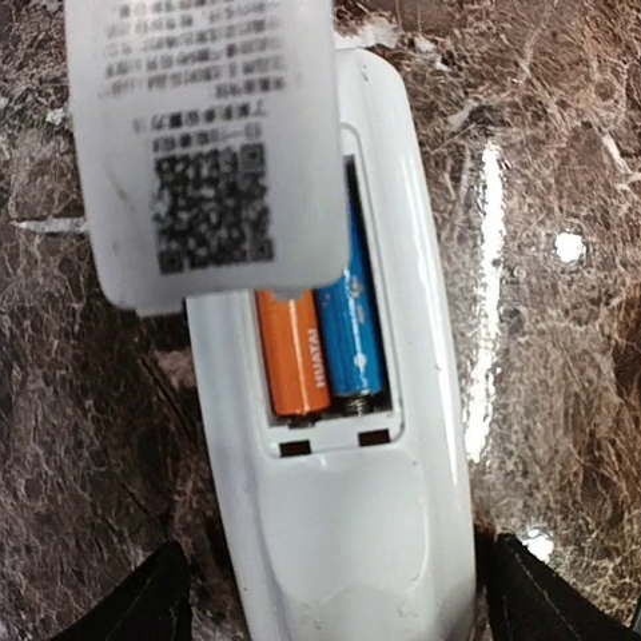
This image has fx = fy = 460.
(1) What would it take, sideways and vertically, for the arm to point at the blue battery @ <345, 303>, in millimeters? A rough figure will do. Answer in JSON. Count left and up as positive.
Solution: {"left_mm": 0, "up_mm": 58}
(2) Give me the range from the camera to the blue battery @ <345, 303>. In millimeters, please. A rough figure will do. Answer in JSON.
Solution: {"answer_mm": 78}
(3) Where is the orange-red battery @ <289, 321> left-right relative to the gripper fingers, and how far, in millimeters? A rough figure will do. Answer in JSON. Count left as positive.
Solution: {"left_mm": 9}
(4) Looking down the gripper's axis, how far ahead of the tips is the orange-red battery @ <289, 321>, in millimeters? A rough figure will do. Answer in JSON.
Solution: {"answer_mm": 9}
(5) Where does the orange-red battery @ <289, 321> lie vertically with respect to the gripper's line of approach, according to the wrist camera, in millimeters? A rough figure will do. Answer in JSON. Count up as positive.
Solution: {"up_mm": 55}
